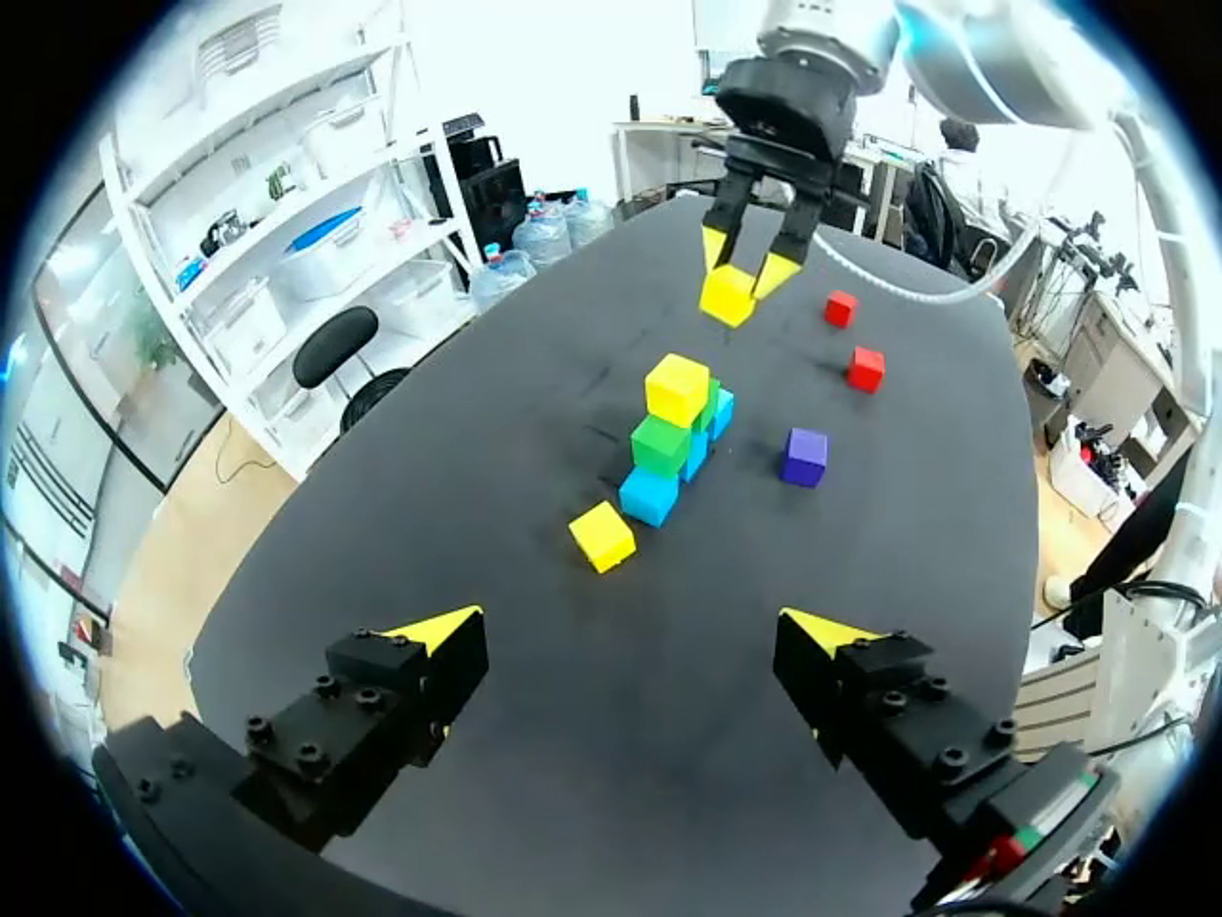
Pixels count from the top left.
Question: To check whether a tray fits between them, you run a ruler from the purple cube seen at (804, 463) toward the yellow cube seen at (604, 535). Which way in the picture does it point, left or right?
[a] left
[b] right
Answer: [a]

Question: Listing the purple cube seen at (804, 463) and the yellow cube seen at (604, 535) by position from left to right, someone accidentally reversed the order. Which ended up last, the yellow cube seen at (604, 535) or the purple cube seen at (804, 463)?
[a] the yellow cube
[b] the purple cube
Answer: [a]

